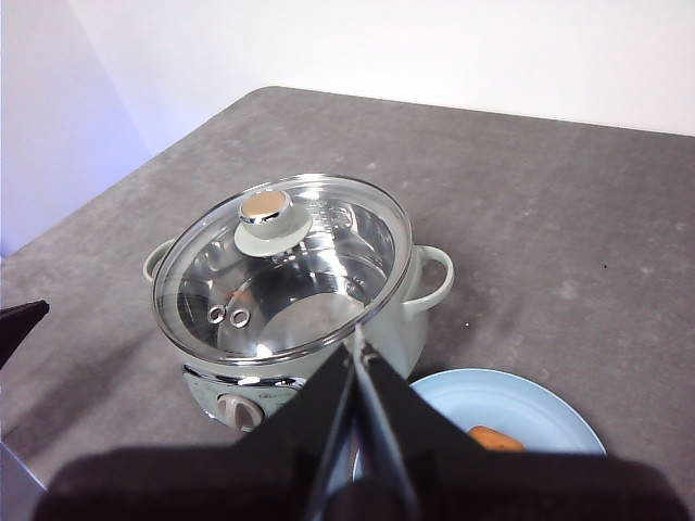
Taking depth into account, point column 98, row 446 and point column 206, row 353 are 8.4 inches apart.
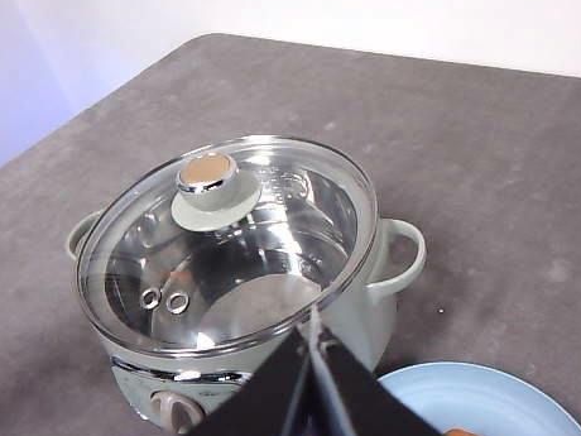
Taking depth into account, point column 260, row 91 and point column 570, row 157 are 18.1 inches apart.
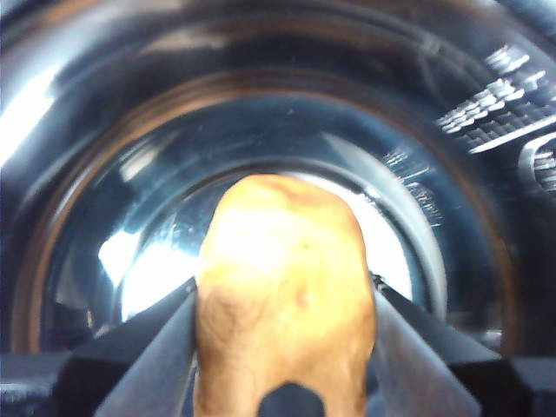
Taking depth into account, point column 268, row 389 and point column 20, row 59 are 4.2 inches apart.
